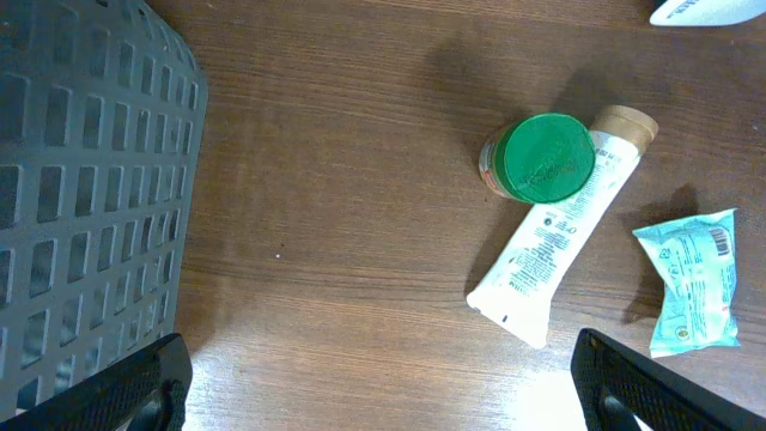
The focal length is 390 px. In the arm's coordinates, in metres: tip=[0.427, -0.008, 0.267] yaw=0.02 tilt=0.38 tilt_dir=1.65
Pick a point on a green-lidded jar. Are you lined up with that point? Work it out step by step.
Green-lidded jar: pixel (539, 155)
Where the gripper would land: (391, 230)
Error right in the picture ≈ 0.105 m
Error up in the picture ≈ 0.064 m
Picture right, in the arm's axes = (cos(yaw), sin(yaw)) = (cos(0.02), sin(0.02)) = (1.000, 0.020)
Picture up, in the arm's axes = (-sin(yaw), cos(yaw)) = (-0.020, 1.000)
Move = error right × picture right + error up × picture up = 0.105 × (1.000, 0.020) + 0.064 × (-0.020, 1.000) = (0.104, 0.066) m
Target = tip + move = (0.427, -0.008) + (0.104, 0.066) = (0.531, 0.058) m
Length of the move = √(0.104² + 0.066²) = 0.123 m
Lined up (within 0.02 m)? 0.123 ≥ 0.02, so no
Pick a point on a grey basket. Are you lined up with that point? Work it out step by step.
Grey basket: pixel (104, 84)
Where the gripper would land: (391, 230)
Error right in the picture ≈ -0.150 m
Error up in the picture ≈ 0.093 m
Picture right, in the arm's axes = (cos(yaw), sin(yaw)) = (cos(0.02), sin(0.02)) = (1.000, 0.020)
Picture up, in the arm's axes = (-sin(yaw), cos(yaw)) = (-0.020, 1.000)
Move = error right × picture right + error up × picture up = -0.150 × (1.000, 0.020) + 0.093 × (-0.020, 1.000) = (-0.152, 0.090) m
Target = tip + move = (0.427, -0.008) + (-0.152, 0.090) = (0.275, 0.082) m
Length of the move = √((-0.152)² + 0.090²) = 0.177 m
Lined up (within 0.02 m)? 0.177 ≥ 0.02, so no
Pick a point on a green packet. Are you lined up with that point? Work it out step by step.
Green packet: pixel (687, 244)
Where the gripper would land: (391, 230)
Error right in the picture ≈ 0.252 m
Error up in the picture ≈ -0.007 m
Picture right, in the arm's axes = (cos(yaw), sin(yaw)) = (cos(0.02), sin(0.02)) = (1.000, 0.020)
Picture up, in the arm's axes = (-sin(yaw), cos(yaw)) = (-0.020, 1.000)
Move = error right × picture right + error up × picture up = 0.252 × (1.000, 0.020) + (-0.007) × (-0.020, 1.000) = (0.252, -0.002) m
Target = tip + move = (0.427, -0.008) + (0.252, -0.002) = (0.679, -0.010) m
Length of the move = √(0.252² + (-0.002)²) = 0.252 m
Lined up (within 0.02 m)? 0.252 ≥ 0.02, so no
